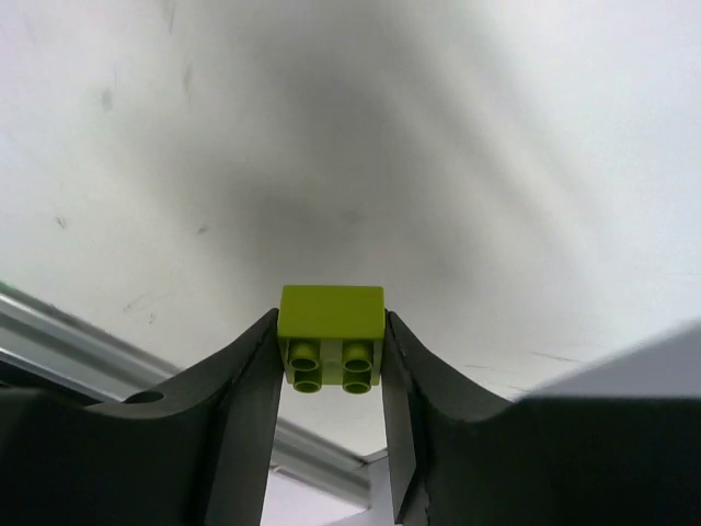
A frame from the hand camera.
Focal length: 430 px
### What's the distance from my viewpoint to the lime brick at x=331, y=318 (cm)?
~12.2 cm

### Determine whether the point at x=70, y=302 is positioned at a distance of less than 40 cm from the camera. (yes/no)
Yes

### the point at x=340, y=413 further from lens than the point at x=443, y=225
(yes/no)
Yes

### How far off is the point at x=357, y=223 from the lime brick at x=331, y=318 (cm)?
~5.5 cm

